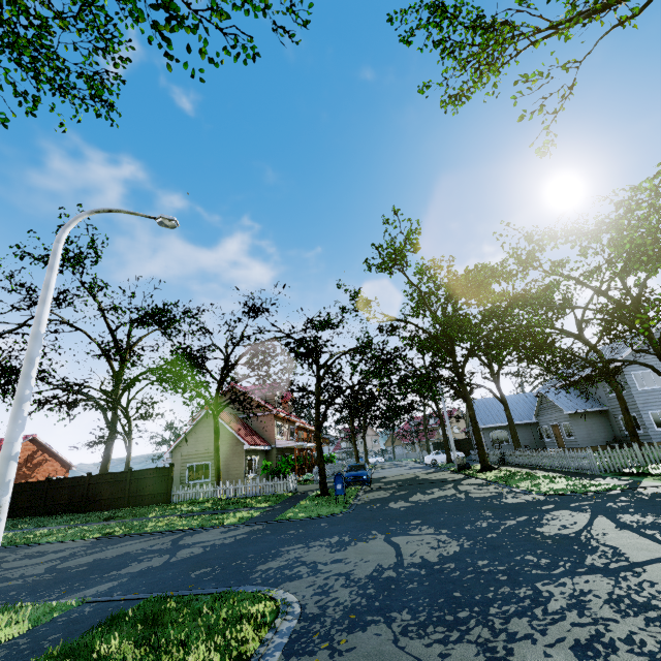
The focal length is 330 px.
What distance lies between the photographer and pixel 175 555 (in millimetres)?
8961

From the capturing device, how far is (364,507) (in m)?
13.4

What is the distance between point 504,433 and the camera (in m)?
36.3

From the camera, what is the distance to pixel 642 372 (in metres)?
25.6

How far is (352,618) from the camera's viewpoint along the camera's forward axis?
4422 mm

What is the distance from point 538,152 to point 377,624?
10.7m

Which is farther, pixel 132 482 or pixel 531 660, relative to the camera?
pixel 132 482

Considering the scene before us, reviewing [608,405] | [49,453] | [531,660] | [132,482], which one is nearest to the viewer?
[531,660]

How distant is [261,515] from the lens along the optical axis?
1403 centimetres

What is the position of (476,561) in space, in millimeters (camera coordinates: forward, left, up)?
(6020, -2662, -4204)

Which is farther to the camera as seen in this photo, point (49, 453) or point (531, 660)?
point (49, 453)

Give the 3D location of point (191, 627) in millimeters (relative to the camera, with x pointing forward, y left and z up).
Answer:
(4398, 1849, -3952)

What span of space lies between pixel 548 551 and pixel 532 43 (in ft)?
44.3

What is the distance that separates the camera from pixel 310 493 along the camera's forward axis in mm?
20438

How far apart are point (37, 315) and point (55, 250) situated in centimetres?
162

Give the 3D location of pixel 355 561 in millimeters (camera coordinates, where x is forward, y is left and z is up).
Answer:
(6766, -518, -4725)

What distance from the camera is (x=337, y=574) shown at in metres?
6.11

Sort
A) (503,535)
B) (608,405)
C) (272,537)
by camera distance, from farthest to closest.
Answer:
1. (608,405)
2. (272,537)
3. (503,535)

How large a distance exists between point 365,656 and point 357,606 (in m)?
1.26

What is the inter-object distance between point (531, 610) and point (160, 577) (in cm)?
708

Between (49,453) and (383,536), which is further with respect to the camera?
(49,453)

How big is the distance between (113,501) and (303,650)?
942 inches

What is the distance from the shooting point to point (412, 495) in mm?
15500
